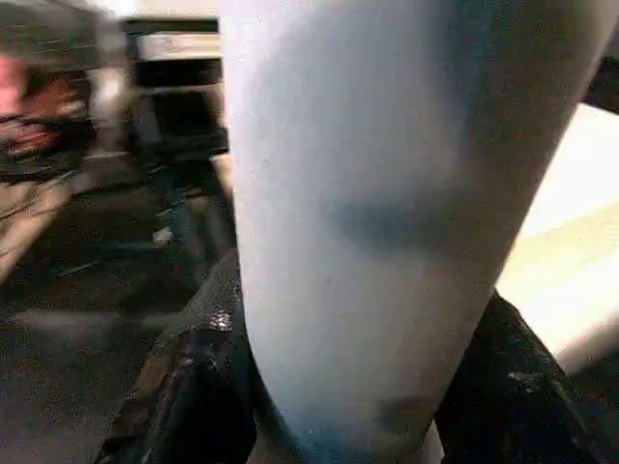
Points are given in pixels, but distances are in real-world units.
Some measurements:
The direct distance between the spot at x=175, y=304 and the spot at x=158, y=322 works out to 1.4 centimeters.
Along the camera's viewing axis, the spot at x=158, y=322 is 21.1 centimeters out.
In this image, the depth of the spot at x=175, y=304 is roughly 22.0 centimeters.
